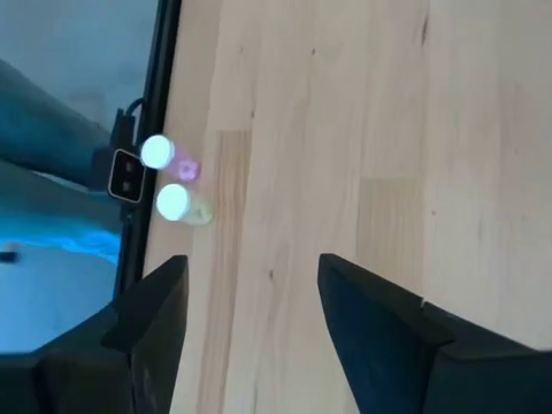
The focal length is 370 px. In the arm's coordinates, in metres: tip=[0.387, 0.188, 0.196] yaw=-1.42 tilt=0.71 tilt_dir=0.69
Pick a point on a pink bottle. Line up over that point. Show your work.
Pink bottle: pixel (186, 170)
Going straight down, the gripper lands at: (342, 281)
Offset right in the image ≈ -0.132 m
Offset up in the image ≈ 0.103 m
Image right, in the arm's axes = (cos(yaw), sin(yaw)) = (cos(-1.42), sin(-1.42)) = (0.150, -0.989)
Image up, in the arm's axes = (-sin(yaw), cos(yaw)) = (0.989, 0.150)
Move = offset right · image right + offset up · image up = -0.132 · (0.150, -0.989) + 0.103 · (0.989, 0.150) = (0.082, 0.146) m
Target = tip + move = (0.387, 0.188) + (0.082, 0.146) = (0.469, 0.334) m
Length of the move = √(0.082² + 0.146²) = 0.167 m
Lined up before moving (within 0.02 m)? 0.167 ≥ 0.02, so no
